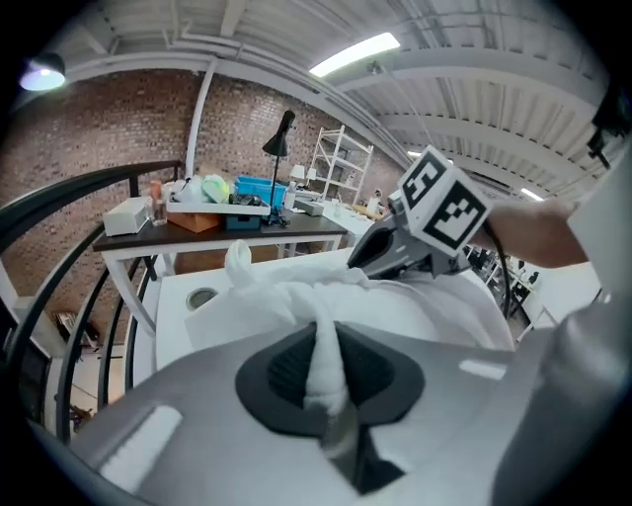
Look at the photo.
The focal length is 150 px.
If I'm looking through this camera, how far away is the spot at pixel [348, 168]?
3.29 m
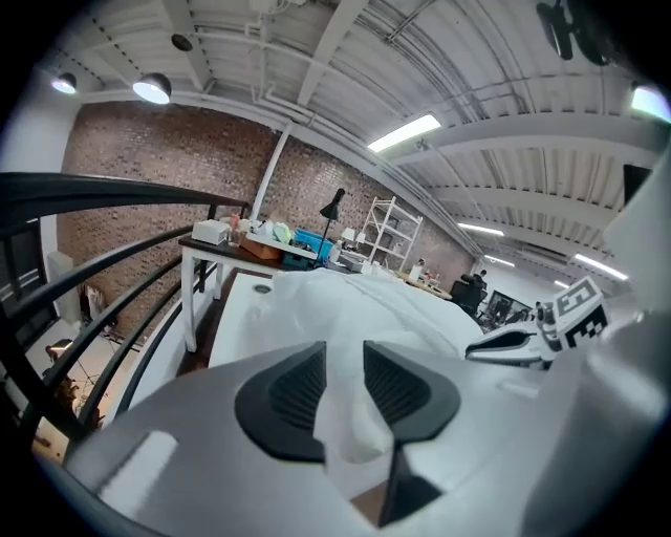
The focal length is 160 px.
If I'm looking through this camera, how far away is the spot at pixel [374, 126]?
2.17 m
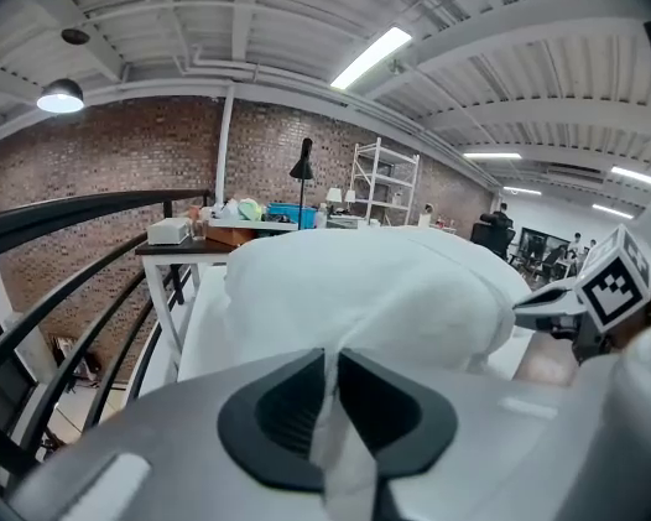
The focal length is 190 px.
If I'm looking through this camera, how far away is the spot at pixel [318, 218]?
1.27 m
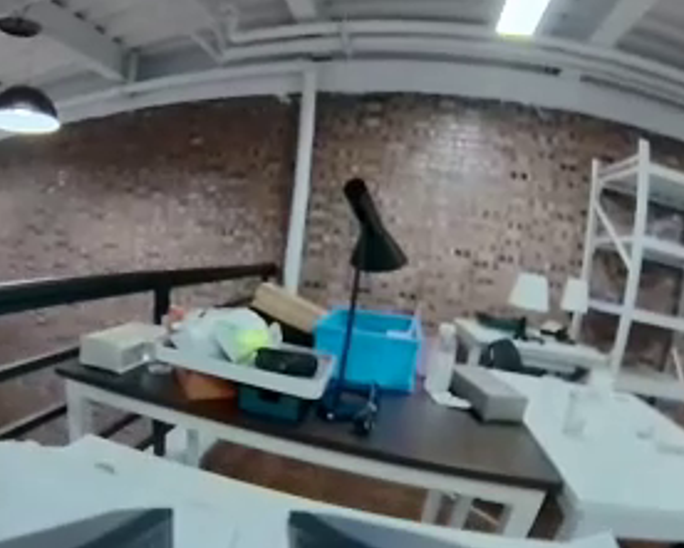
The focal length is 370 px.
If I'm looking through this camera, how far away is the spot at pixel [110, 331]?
0.90 m
